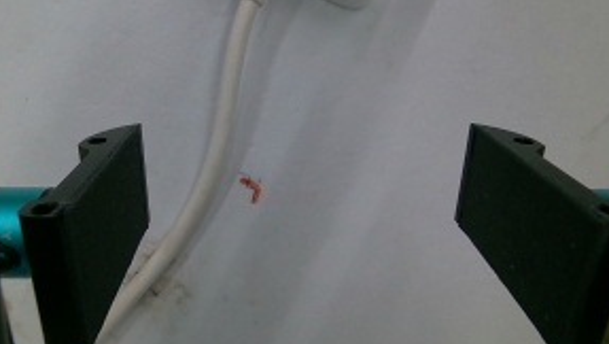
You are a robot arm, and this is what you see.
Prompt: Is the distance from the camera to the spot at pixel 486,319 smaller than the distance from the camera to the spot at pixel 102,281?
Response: No

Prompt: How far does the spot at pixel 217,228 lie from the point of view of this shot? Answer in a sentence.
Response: That's 7.2 inches.

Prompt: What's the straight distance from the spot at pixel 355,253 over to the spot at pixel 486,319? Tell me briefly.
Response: Roughly 2.4 inches.

